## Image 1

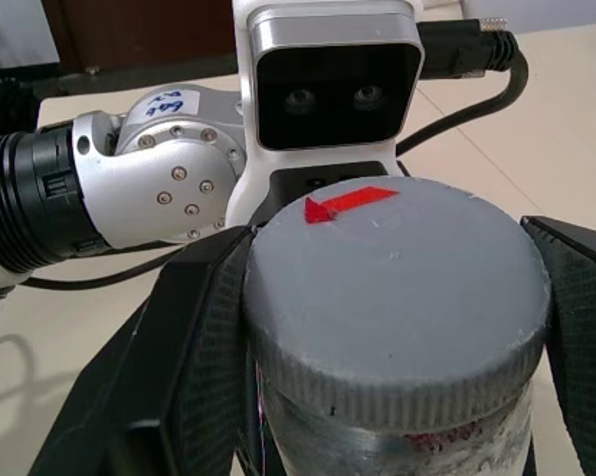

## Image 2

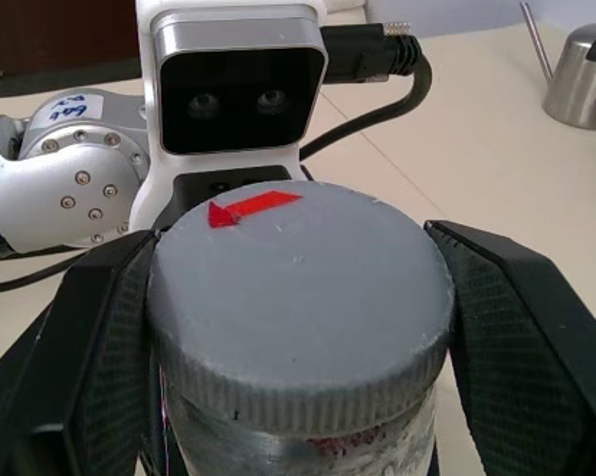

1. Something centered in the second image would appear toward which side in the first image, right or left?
Right
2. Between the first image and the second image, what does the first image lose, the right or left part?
Right
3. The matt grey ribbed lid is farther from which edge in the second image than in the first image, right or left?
Right
